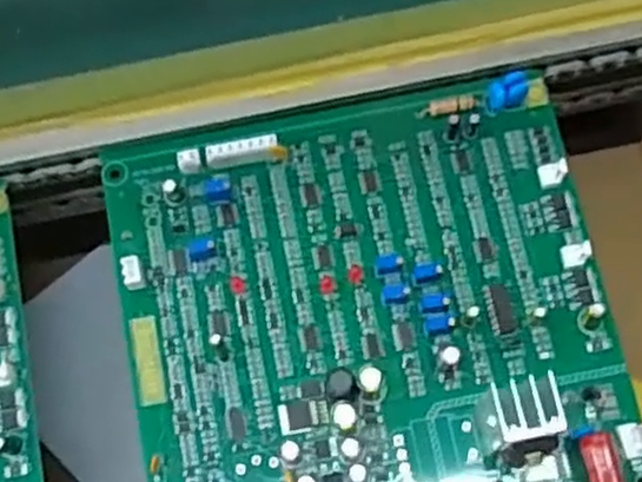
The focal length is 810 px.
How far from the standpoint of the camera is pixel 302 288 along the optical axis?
0.306 metres

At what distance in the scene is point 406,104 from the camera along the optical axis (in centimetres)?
33.4

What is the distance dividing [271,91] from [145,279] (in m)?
0.090

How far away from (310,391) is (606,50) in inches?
7.31

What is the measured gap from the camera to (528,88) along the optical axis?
329 mm

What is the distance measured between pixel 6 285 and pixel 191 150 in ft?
0.284

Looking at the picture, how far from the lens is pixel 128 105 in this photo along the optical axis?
33.2cm

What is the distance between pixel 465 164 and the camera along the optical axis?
32.3 cm

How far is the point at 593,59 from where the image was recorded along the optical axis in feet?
1.123

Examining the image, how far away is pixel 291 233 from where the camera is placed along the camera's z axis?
314 mm

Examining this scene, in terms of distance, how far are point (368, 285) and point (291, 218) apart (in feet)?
0.131

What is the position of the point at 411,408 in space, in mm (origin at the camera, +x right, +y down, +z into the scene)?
(33, 61, 288)

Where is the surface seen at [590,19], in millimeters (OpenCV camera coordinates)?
(108, -86, 335)

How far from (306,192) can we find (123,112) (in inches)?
3.13

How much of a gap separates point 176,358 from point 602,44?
0.211 m

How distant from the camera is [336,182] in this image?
1.056ft

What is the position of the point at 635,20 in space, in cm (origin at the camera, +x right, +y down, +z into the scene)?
(12.6, -8.7, 33.7)

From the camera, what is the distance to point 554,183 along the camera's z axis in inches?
12.42
